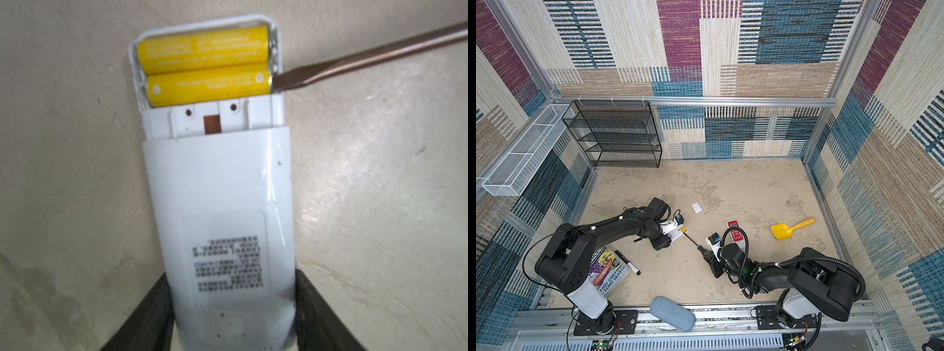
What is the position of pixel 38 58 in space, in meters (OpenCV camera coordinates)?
(-0.071, -0.040, 0.069)

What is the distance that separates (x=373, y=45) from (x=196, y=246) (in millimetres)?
90

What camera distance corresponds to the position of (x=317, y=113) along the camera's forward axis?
0.233ft

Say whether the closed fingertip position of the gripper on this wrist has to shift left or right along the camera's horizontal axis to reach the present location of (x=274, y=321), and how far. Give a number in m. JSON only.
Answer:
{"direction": "right", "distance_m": 0.018}

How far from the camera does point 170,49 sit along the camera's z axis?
0.06 meters

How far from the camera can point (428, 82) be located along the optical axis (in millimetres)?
67

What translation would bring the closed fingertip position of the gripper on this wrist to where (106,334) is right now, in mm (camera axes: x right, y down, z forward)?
(-65, 30, 9)

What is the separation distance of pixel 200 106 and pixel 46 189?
0.248 feet

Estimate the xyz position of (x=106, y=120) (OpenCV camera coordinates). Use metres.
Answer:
(-0.049, -0.020, 0.074)

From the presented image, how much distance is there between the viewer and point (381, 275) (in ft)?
0.29

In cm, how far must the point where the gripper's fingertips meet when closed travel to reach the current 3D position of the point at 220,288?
1.9

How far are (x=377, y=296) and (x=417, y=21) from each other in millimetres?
103

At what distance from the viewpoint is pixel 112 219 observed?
8.6 cm

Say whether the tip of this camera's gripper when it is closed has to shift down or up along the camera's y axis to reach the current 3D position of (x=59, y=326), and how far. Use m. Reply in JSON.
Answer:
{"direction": "down", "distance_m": 0.026}

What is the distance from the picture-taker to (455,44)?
6.4cm

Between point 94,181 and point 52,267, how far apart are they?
5.0 cm

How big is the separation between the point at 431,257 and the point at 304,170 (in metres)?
0.07

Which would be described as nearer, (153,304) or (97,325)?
(153,304)

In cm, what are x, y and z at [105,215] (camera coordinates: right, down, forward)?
(-5.6, 1.6, 8.6)

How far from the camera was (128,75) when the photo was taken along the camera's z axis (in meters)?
0.07

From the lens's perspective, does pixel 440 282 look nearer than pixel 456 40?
No

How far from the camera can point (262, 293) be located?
7.9 centimetres

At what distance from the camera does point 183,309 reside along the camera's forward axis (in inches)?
3.17

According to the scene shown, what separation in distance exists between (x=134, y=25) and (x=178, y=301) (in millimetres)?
97

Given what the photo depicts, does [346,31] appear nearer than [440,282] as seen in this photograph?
Yes
